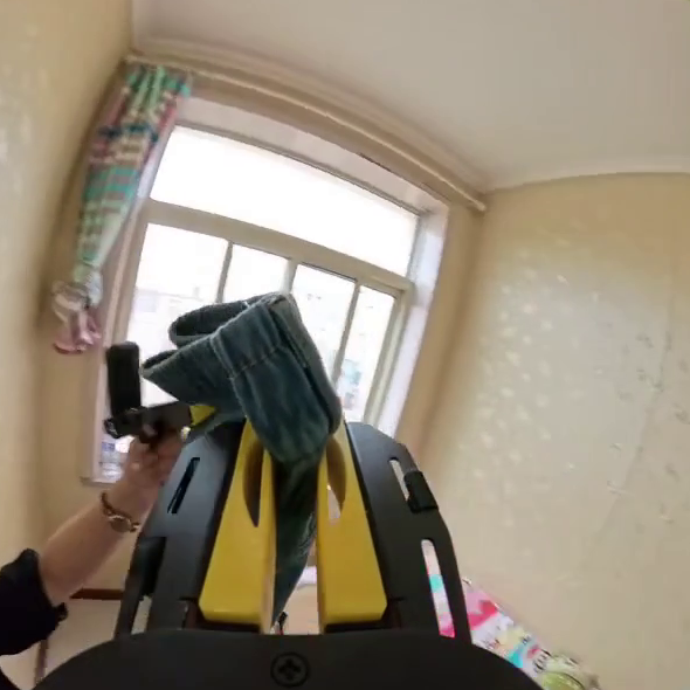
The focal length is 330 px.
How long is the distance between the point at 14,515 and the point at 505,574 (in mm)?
2627

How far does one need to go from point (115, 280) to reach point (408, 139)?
1.928 meters

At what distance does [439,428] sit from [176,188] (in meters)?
2.304

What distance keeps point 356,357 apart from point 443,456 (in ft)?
3.091

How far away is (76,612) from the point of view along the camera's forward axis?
1.096 m

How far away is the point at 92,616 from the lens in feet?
3.683

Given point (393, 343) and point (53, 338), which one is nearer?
point (53, 338)

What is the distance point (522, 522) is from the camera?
159.7cm

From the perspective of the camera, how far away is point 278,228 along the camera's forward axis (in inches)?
77.47

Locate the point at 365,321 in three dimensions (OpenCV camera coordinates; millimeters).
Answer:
(145, -171, 2348)

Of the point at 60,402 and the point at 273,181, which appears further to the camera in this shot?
the point at 273,181

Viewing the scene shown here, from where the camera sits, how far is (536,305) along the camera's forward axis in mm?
1895

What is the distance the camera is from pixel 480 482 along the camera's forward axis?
1918 mm

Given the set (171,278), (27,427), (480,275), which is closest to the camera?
(27,427)

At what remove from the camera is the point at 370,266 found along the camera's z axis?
225.8 centimetres

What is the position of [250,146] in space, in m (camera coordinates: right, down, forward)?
(-0.521, -1.247, 1.830)

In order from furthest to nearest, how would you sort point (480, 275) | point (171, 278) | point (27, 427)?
point (480, 275)
point (171, 278)
point (27, 427)

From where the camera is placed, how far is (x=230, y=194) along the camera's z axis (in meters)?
1.802

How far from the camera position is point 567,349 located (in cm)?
166.9

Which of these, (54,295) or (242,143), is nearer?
(54,295)

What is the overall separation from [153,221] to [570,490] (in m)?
2.638

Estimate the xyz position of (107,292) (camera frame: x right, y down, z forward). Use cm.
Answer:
(-112.6, -30.9, 133.7)

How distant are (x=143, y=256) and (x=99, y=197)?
18.21 inches
